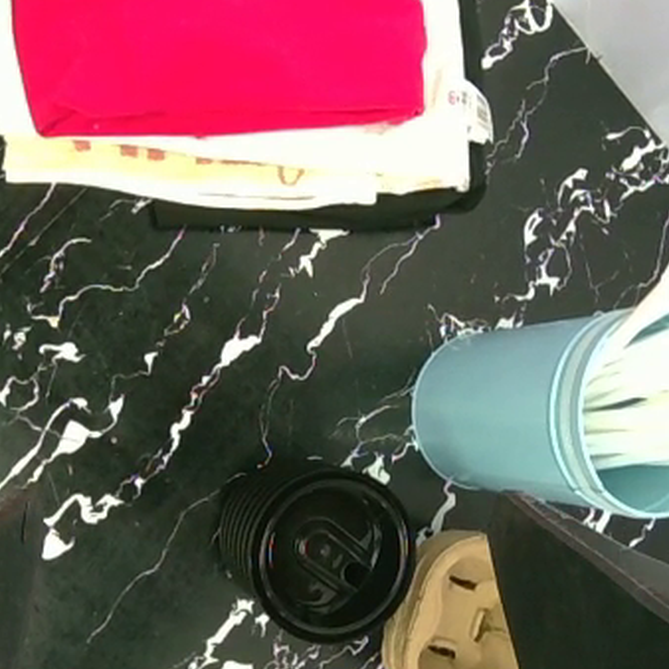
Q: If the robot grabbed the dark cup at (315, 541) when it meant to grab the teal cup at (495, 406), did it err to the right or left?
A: left
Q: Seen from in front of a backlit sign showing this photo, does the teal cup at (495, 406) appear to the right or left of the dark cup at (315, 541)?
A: right
